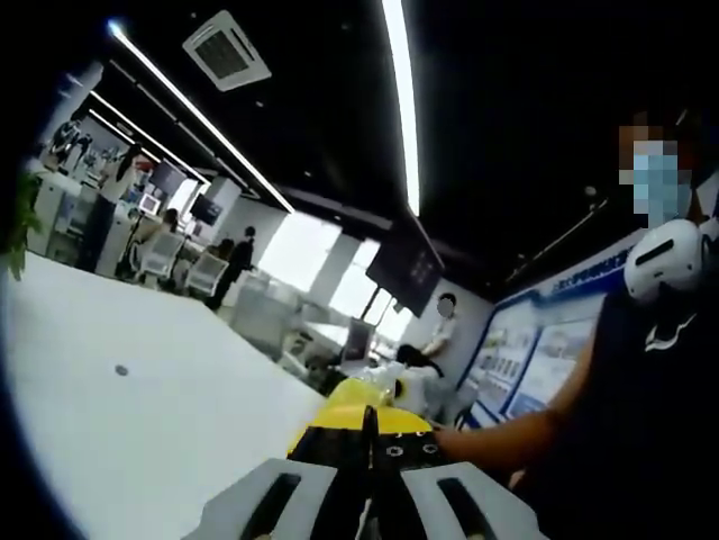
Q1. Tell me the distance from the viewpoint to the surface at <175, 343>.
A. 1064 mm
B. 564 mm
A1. B

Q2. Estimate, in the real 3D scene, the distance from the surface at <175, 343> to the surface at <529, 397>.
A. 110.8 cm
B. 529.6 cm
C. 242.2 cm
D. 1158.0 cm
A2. C

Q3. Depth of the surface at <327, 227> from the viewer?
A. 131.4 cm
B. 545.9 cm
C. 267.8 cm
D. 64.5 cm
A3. B

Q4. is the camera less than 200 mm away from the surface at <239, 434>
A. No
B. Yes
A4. A

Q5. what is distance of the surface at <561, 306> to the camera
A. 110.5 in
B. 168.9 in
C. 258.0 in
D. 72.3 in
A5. D

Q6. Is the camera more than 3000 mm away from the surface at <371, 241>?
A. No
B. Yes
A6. B

